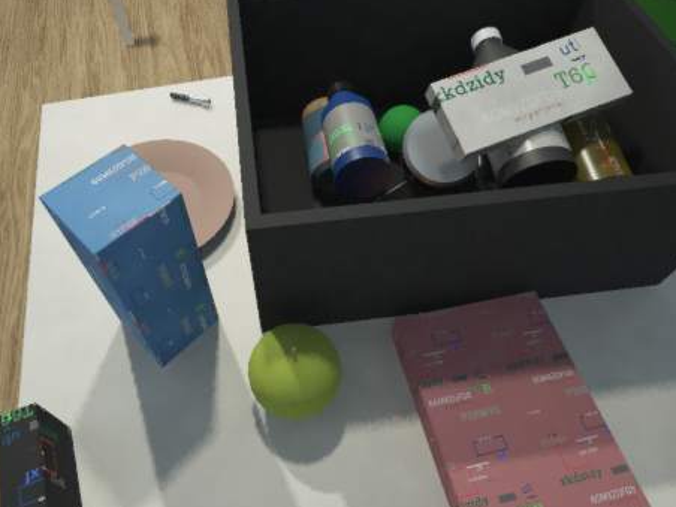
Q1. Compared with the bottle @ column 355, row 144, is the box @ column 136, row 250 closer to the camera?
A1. yes

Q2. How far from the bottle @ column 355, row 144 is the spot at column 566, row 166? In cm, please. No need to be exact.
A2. 19 cm

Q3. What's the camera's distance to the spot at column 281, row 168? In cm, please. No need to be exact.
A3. 60 cm

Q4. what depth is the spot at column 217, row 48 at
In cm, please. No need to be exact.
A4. 189 cm

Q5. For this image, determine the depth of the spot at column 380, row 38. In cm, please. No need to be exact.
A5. 58 cm

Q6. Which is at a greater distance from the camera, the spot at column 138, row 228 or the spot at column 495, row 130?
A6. the spot at column 495, row 130

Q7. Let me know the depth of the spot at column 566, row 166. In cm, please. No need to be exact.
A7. 48 cm

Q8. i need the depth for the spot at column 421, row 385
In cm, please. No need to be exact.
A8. 45 cm

